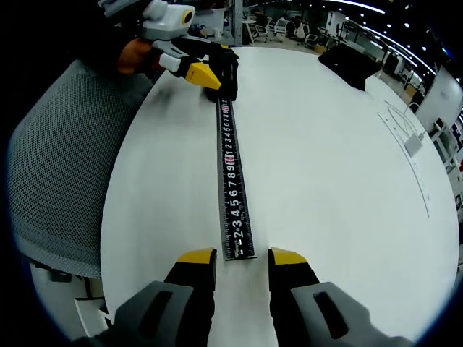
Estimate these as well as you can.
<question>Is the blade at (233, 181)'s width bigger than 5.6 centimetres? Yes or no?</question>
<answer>no</answer>
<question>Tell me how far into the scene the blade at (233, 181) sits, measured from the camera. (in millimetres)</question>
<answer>154 millimetres</answer>
